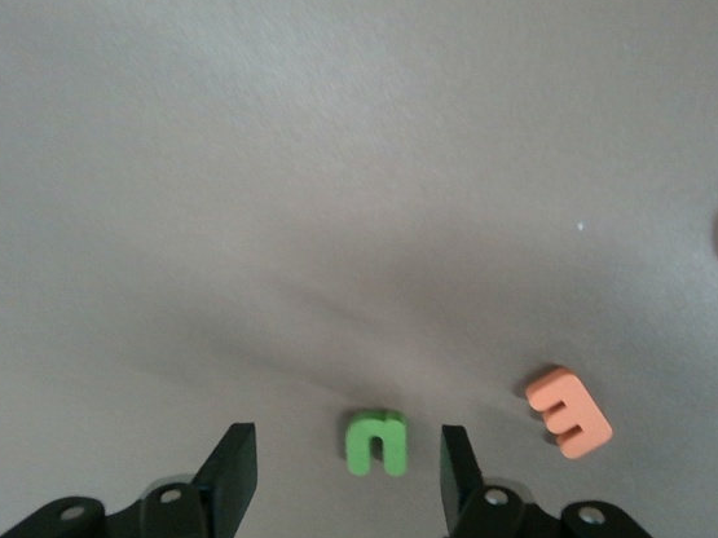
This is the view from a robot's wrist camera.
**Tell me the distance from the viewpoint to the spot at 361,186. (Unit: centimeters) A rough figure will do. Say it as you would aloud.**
Nineteen centimetres.

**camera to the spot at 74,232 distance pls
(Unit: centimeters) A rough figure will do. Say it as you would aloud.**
Twenty centimetres.

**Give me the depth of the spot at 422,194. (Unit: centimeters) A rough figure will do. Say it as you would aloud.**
Nineteen centimetres.

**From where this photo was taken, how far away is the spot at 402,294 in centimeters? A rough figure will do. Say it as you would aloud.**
Nineteen centimetres.

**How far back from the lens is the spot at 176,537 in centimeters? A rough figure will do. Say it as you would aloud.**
Nine centimetres.

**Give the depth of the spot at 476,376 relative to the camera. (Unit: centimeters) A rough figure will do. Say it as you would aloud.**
Nineteen centimetres.

